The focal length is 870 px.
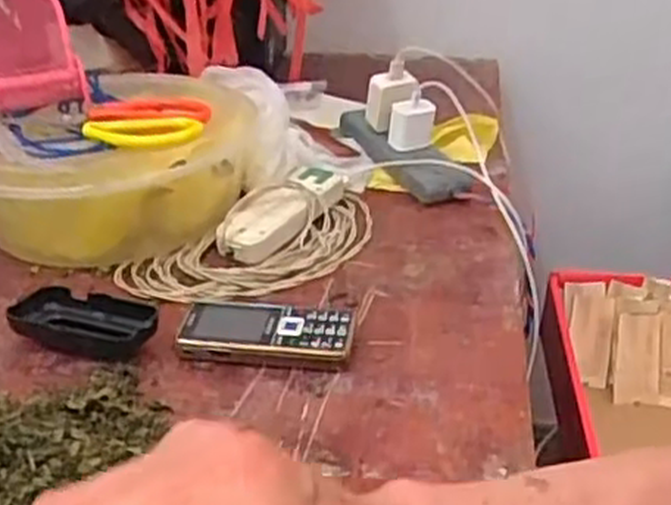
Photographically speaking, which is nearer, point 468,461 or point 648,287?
point 468,461

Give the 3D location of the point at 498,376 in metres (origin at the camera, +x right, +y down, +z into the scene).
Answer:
(0.113, 0.086, 0.601)

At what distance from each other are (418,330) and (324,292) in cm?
9.1

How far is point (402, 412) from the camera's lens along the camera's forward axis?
1.862ft

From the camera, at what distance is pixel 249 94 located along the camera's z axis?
853 mm

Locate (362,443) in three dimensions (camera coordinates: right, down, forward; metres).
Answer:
(0.017, 0.120, 0.542)

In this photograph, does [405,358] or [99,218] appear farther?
[99,218]

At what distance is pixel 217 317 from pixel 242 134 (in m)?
0.206

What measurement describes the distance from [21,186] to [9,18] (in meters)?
0.498

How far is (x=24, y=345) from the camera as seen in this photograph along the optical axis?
0.636 metres

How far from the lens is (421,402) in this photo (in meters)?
0.573

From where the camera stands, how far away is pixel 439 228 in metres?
0.771

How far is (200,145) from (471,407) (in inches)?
12.48

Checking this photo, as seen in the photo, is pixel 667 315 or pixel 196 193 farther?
pixel 667 315

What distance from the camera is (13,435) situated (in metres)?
0.517

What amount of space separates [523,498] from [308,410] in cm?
27.4

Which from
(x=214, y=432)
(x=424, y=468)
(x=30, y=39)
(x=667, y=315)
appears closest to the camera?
(x=214, y=432)

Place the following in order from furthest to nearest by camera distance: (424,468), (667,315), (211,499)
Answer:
(667,315) → (424,468) → (211,499)

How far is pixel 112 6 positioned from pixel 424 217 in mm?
445

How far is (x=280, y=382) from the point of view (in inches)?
23.68

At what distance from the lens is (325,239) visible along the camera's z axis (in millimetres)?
762

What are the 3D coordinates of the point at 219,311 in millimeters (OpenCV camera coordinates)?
(-85, 43, 641)

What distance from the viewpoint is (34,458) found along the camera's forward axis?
507 mm
